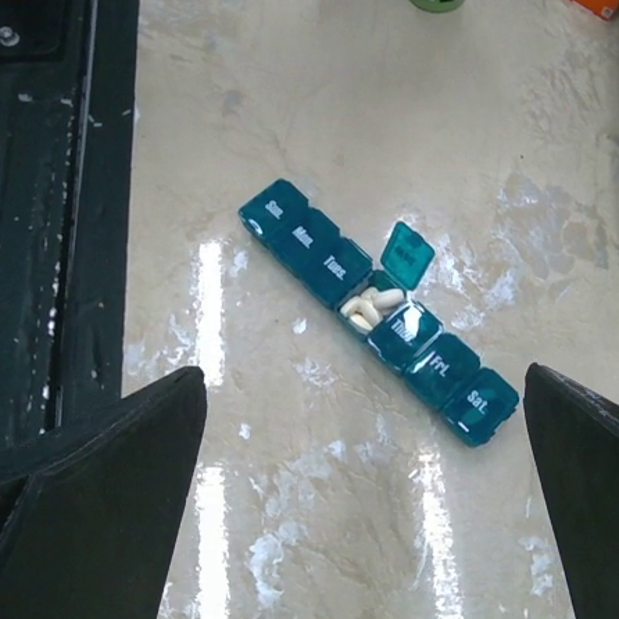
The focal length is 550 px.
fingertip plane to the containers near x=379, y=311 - 13 cm
